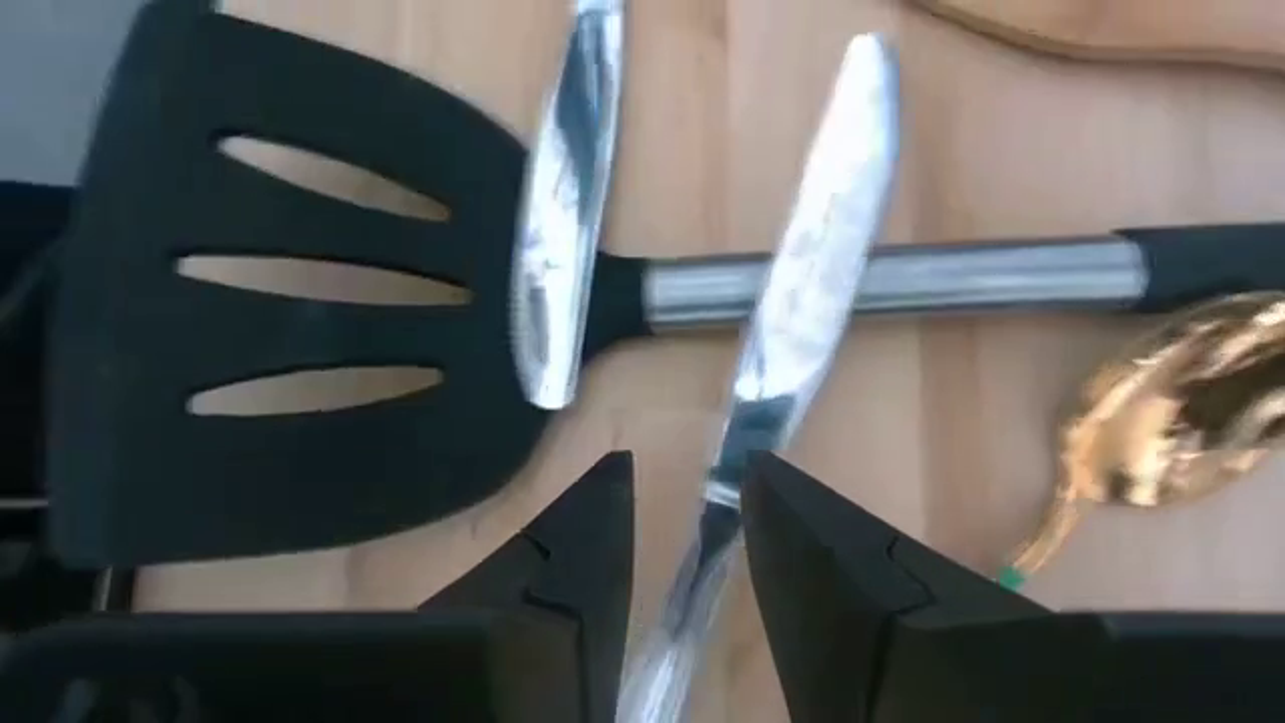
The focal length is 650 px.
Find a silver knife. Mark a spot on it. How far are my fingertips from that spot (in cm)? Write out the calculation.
Where the fingertips would meet: pixel (699, 475), depth ≈ 10.9 cm
Silver knife: pixel (836, 219), depth ≈ 14.3 cm
Ahead = object depth - fingertip depth = 14.3 - 10.9 = 3.4 cm
Right of the fingertips ≈ 3.4 cm
Down from the fingertips ≈ -5.0 cm
Straight-line distance = √(ahead² + right² + down²) = √(3.4² + 3.4² + (-5.0)²) = 6.9 cm
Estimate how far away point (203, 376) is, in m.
0.131
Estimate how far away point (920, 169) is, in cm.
16.3
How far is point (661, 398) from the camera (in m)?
0.159
